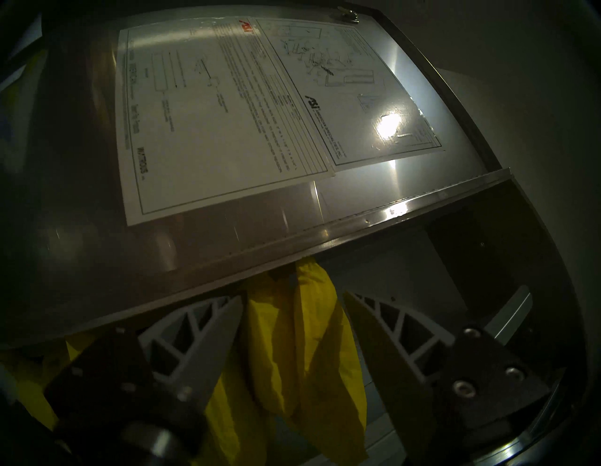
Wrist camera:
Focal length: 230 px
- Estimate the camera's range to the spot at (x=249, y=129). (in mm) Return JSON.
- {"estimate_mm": 156}
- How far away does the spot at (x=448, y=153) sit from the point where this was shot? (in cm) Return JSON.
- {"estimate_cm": 21.3}
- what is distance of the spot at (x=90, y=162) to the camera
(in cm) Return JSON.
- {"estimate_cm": 11.8}
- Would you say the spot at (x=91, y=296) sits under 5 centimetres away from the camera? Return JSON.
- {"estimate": false}
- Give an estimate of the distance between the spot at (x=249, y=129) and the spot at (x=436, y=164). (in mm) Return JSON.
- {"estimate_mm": 169}
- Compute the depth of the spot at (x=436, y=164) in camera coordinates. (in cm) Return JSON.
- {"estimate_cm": 20.1}
